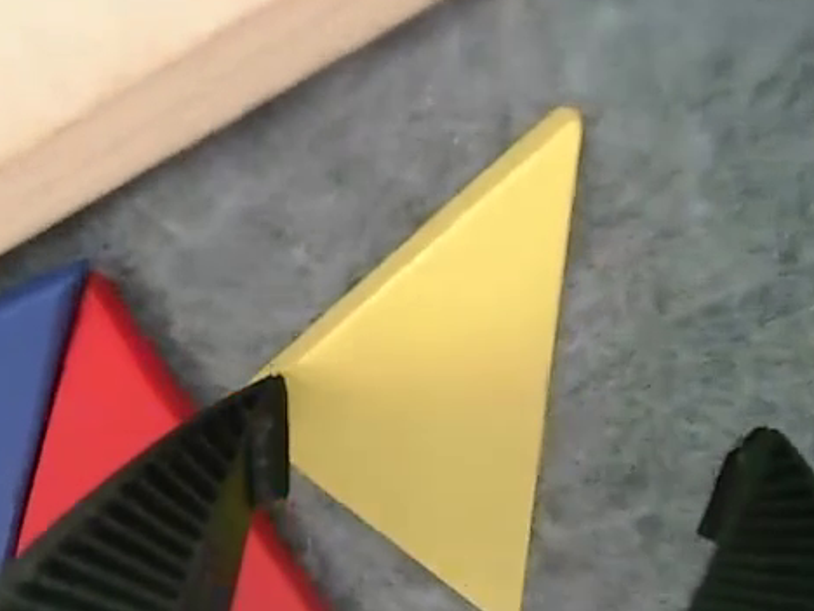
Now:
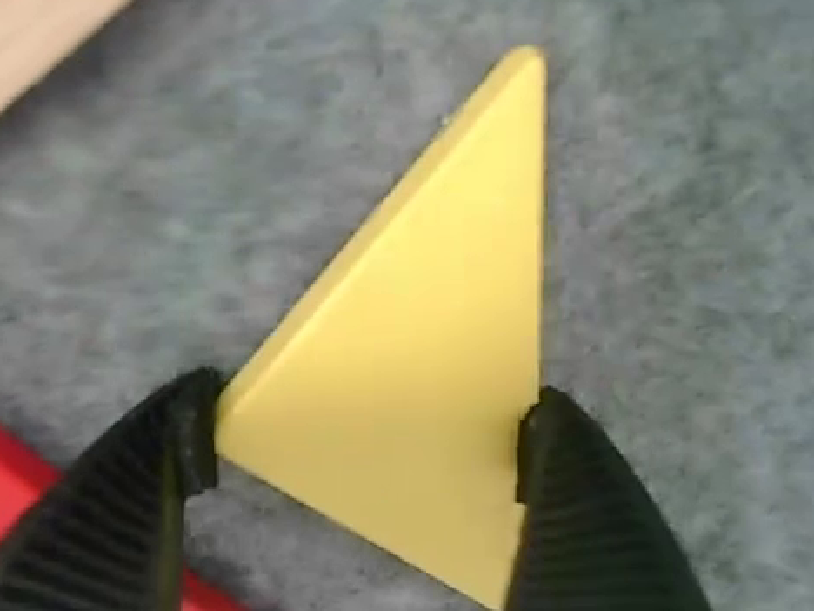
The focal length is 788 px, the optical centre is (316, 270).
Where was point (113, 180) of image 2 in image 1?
[257, 207]
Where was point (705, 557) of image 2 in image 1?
hidden
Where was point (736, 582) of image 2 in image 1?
out of view
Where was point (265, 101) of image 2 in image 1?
[399, 161]
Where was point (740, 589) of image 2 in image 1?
out of view
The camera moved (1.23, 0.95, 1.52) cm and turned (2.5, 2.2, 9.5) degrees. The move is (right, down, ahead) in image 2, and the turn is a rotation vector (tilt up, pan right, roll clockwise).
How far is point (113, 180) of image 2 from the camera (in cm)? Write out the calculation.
In image 1: (257, 207)
Lens distortion: small
Without the rotation = (257, 207) rotated by (-2.5, -2.2, -9.5) degrees = (220, 254)
Disparity in x = 220 - 113 = 107 px
Pixels from centre = 220 - 316 = -96 px
Depth = (focal length * move right - pixels from centre * move ahead) / disparity = (788 * 1.23 - (-96) * 1.52) / 107 = (969.24 - (-145.92)) / 107 = 1115.16 / 107 = 10.4 cm
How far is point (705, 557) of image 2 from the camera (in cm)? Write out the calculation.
In image 1: hidden, so can't triangulate
Depth by eye: about 14.4 cm
